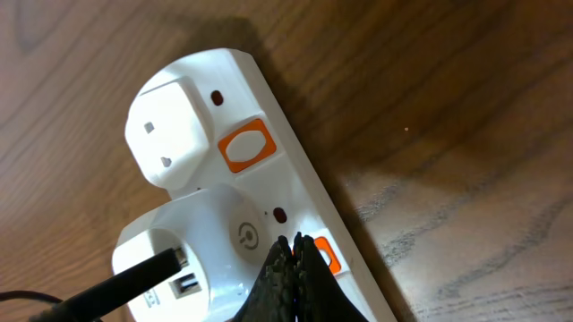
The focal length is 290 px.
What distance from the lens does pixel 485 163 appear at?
0.102m

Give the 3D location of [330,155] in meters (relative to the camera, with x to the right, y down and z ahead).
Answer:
(0.021, -0.002, 0.127)

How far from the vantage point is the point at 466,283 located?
0.369 ft

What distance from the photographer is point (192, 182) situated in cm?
13.1

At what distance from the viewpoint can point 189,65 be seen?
0.400ft

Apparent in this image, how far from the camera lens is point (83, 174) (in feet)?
0.719

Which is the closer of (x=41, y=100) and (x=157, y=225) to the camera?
(x=157, y=225)

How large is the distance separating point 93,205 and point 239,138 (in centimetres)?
16.9

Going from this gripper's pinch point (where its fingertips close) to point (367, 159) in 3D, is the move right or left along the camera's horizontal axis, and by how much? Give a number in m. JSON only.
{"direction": "right", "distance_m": 0.035}

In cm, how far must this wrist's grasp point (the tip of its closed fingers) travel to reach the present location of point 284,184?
3.4

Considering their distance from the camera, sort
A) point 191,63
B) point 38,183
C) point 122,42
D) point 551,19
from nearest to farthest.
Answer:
point 551,19, point 191,63, point 122,42, point 38,183

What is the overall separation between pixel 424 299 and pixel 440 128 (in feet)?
0.235

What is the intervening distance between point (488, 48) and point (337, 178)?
0.234 ft

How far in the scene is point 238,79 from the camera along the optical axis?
11.8 cm

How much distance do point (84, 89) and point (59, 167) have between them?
78 mm

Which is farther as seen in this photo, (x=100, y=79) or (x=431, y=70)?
(x=100, y=79)

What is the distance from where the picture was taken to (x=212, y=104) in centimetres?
12.0

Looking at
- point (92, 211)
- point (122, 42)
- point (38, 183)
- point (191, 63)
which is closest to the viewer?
point (191, 63)

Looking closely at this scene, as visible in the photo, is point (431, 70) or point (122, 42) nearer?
point (431, 70)

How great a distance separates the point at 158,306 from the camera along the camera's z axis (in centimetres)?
10.5

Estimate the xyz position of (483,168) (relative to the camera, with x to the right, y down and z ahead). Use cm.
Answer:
(7.1, 0.3, 10.3)

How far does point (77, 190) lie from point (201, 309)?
0.629 feet

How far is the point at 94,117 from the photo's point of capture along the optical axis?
0.654 feet

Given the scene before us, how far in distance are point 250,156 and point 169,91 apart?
45 mm

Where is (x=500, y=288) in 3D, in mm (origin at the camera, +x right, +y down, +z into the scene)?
(81, 48, 107)

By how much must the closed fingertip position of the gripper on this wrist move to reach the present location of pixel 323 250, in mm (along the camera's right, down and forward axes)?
(16, 2, 21)

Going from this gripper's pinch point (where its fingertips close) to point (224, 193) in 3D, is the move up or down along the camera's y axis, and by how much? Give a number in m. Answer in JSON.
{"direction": "up", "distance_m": 0.023}
